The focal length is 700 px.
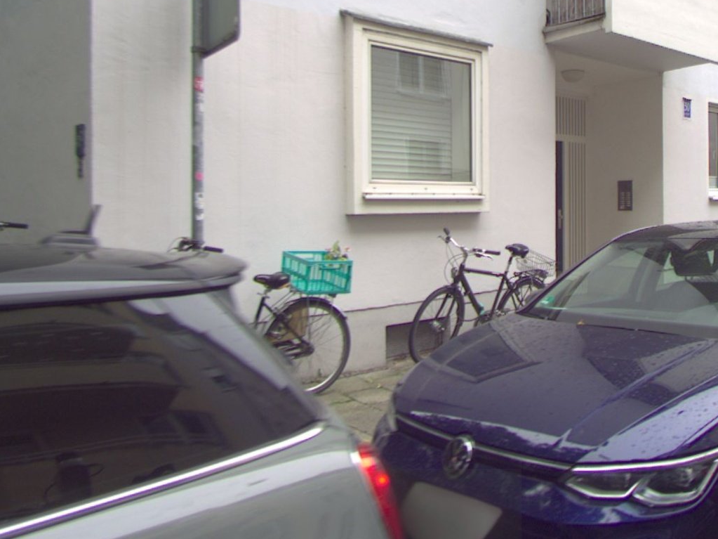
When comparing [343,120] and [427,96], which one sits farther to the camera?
[427,96]

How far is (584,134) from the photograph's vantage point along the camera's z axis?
9573 millimetres

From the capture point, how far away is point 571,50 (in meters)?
7.52

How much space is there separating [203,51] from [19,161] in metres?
2.03

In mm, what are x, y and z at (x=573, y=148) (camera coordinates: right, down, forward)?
(3033, -1628, 9463)

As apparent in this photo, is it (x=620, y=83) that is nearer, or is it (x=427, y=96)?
(x=427, y=96)

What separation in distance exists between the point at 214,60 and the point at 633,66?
18.2ft

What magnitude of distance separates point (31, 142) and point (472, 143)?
3671mm

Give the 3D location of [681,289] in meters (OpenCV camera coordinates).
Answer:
(2.11, 0.14, 4.35)

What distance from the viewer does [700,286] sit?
419 centimetres

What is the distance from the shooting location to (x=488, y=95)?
21.6 feet

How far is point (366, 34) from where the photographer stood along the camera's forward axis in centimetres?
577

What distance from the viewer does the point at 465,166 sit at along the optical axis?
684cm

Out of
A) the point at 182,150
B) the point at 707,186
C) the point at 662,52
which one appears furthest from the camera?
the point at 707,186

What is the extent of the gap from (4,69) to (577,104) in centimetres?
688

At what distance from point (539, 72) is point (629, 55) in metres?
1.55

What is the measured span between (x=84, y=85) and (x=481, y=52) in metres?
3.50

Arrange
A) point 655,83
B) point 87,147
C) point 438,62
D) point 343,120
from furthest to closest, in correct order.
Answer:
point 655,83 > point 438,62 > point 343,120 > point 87,147

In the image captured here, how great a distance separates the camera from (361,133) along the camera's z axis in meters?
5.81

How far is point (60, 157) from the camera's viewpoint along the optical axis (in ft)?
17.3

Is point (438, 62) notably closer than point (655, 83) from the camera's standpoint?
Yes

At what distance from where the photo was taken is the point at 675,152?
8.79m

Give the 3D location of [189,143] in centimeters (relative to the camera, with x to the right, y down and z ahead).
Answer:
(-116, -86, 504)
